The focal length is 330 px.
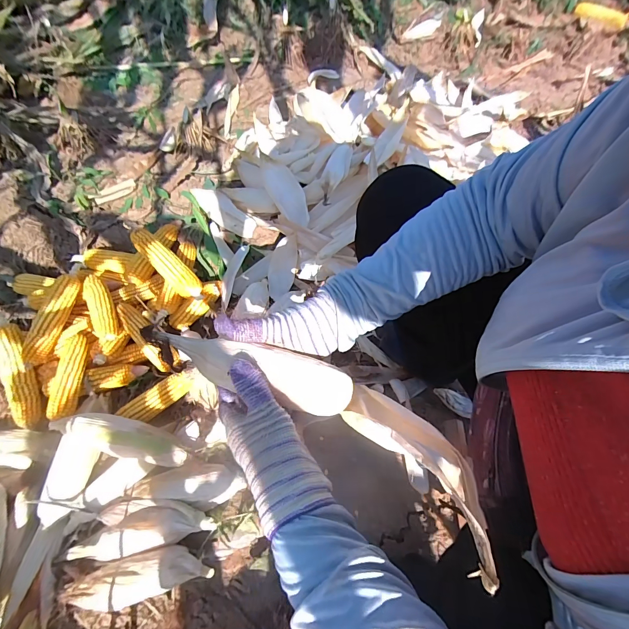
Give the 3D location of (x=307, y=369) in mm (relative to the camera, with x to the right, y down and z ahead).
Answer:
(-7, 53, 319)

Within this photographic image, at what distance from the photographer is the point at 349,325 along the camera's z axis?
335 millimetres

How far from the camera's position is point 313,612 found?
196 mm

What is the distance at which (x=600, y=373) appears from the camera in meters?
0.172

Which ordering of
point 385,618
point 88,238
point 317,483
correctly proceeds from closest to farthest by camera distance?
point 385,618 → point 317,483 → point 88,238

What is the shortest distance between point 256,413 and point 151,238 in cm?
57.6

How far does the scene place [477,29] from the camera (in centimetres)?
114.9

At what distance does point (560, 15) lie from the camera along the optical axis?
1.191m

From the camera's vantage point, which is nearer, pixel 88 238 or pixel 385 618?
pixel 385 618

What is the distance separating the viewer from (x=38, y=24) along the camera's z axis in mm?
1122

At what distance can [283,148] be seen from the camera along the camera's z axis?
0.879 meters

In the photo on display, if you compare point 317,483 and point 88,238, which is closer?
point 317,483

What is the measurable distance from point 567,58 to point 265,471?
1.635m

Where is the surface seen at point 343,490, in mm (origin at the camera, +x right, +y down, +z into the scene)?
(53, 328, 614)

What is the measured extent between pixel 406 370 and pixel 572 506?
1.688 feet

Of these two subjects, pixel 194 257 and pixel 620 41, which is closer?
pixel 194 257

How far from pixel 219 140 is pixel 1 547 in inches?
40.72

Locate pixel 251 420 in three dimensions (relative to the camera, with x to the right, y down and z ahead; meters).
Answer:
(-0.052, 0.088, 0.272)

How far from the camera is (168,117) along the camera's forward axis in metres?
1.085

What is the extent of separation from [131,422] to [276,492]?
0.478m

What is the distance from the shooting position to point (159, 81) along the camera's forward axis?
3.873 ft

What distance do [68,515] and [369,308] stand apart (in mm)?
637

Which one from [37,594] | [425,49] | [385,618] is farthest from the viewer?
[425,49]
